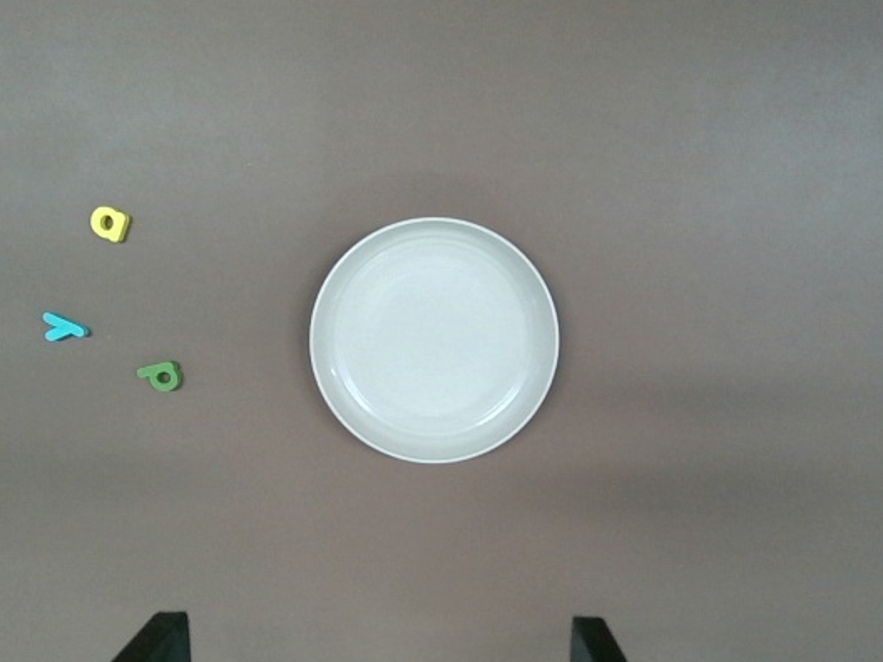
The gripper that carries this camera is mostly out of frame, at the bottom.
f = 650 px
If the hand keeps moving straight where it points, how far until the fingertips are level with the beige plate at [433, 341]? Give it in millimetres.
approximately 382 mm
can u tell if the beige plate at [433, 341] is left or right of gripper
right
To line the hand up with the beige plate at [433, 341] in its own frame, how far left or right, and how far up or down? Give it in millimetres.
right 19 mm, up 60 mm
